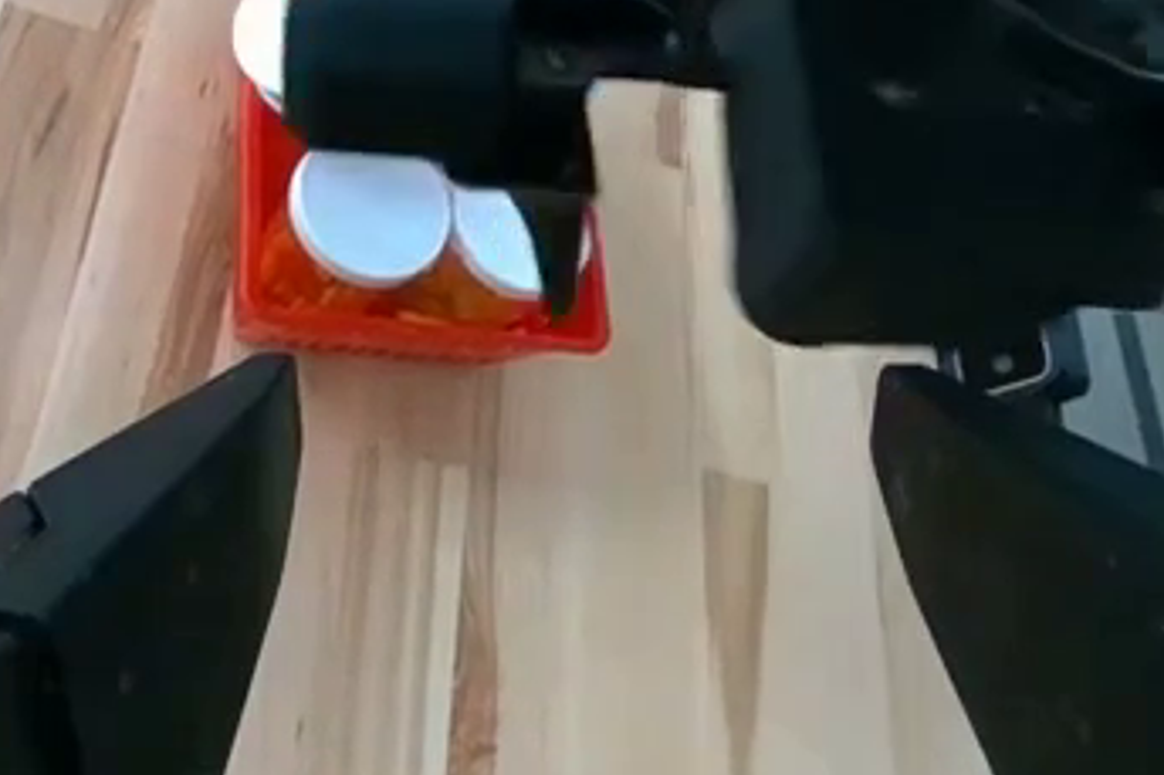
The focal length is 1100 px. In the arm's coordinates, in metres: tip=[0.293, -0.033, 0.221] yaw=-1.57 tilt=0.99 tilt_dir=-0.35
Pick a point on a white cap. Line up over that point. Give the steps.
White cap: at (367, 201)
Where the gripper would land: (144, 721)
Gap right in the image: about 0.024 m
Gap up in the image: about 0.123 m
Image right, in the arm's axes = (cos(yaw), sin(yaw)) = (cos(-1.57), sin(-1.57)) = (0.001, -1.000)
Image up, in the arm's axes = (-sin(yaw), cos(yaw)) = (1.000, 0.001)
Move = gap right * image right + gap up * image up = 0.024 * (0.001, -1.000) + 0.123 * (1.000, 0.001) = (0.123, -0.024) m
Goal = tip + move = (0.293, -0.033) + (0.123, -0.024) = (0.416, -0.057) m
Length of the move = sqrt(0.123^2 + (-0.024)^2) = 0.125 m
Lined up to begin with (within 0.02 m)? 0.125 >= 0.02, so no
